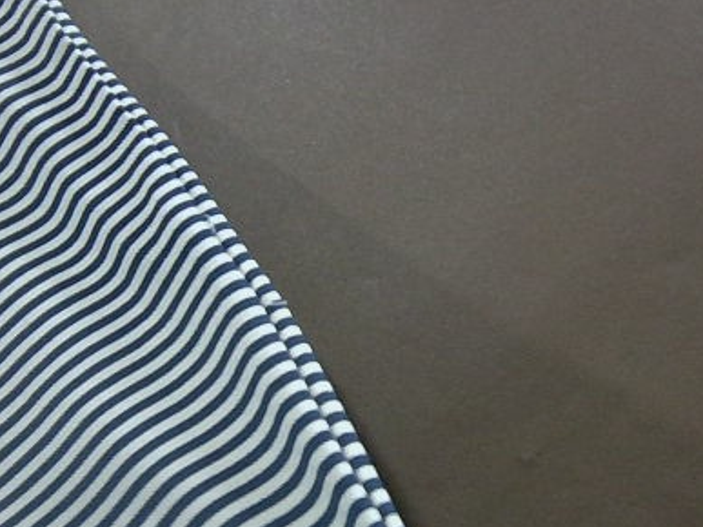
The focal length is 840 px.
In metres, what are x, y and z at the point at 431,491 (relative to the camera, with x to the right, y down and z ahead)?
(0.021, 0.061, 0.220)

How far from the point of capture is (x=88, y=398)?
233mm

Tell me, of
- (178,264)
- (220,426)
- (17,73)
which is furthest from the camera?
(17,73)

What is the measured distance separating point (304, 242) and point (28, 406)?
8.8 centimetres

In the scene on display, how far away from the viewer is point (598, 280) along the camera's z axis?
0.744 feet

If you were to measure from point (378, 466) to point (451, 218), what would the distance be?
2.87 inches

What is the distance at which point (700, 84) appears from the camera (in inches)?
9.31

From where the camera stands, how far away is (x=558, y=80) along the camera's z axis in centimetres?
24.7

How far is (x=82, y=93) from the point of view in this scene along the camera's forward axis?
0.264 meters

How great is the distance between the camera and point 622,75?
243 mm

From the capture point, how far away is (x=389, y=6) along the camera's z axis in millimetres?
267

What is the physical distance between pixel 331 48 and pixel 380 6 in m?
0.020

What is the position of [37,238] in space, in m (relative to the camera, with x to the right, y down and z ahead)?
(-0.092, -0.007, 0.258)

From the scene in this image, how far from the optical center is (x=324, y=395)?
20.2 centimetres

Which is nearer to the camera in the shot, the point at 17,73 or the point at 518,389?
the point at 518,389

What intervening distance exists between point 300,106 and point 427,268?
67 millimetres

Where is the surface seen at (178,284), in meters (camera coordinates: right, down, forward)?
(-0.046, 0.006, 0.233)

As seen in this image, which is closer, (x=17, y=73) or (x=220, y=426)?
(x=220, y=426)

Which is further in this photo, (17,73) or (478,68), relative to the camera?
(17,73)

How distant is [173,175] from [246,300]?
4.7cm

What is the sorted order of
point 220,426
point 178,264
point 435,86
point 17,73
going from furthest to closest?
point 17,73
point 435,86
point 178,264
point 220,426

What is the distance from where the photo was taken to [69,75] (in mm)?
268

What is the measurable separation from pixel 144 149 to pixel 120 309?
46 mm
